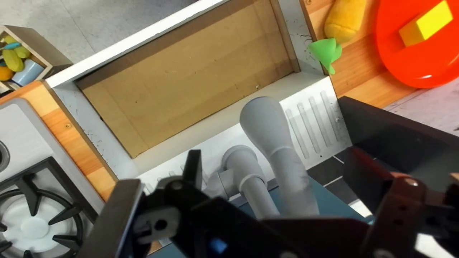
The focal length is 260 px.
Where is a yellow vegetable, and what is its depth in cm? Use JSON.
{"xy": [343, 22], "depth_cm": 30.7}
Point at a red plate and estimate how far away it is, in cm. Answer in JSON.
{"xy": [423, 63], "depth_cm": 36.3}
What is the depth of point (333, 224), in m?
0.093
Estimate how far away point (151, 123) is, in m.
0.424
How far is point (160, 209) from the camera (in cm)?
11.1
